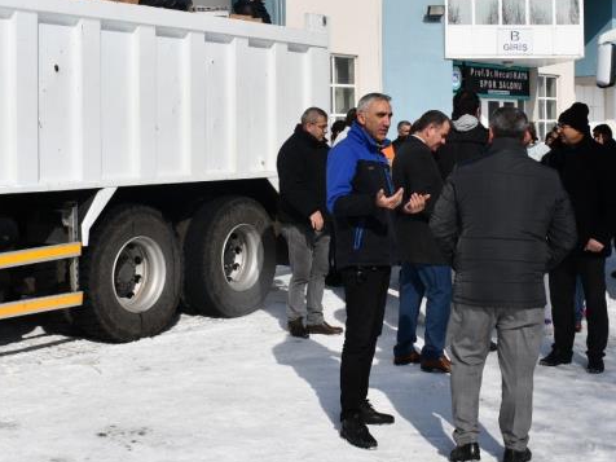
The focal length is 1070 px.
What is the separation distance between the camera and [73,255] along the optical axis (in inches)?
312

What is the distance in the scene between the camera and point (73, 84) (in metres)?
7.79

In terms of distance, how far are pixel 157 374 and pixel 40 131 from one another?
6.26 feet

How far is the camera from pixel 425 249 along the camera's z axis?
285 inches

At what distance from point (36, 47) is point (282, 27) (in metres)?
2.88

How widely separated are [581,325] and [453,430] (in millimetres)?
4013

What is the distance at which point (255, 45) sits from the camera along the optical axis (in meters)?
9.59

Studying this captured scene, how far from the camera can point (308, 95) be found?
10238 mm

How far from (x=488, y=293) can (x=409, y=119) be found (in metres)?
16.4

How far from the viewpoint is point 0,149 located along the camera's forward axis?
24.1ft

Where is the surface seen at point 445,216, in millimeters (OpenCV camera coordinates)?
(700, -74, 5440)

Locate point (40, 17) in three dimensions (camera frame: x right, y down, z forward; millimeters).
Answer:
(-1907, -1523, 7550)

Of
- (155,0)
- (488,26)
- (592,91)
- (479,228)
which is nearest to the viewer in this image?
(479,228)

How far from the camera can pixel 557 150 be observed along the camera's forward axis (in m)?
8.22

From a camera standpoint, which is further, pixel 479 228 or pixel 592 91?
pixel 592 91

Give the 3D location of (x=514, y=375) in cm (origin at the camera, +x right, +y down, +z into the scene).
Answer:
(103, 72, 542)

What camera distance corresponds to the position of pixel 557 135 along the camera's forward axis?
1252cm

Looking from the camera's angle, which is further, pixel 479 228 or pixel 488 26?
pixel 488 26

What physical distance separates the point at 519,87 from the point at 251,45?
1696 cm

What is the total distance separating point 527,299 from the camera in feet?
17.4

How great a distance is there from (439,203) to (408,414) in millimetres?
1605

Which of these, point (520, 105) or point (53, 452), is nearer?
point (53, 452)

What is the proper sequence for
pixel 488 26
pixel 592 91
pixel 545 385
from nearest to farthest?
pixel 545 385, pixel 488 26, pixel 592 91
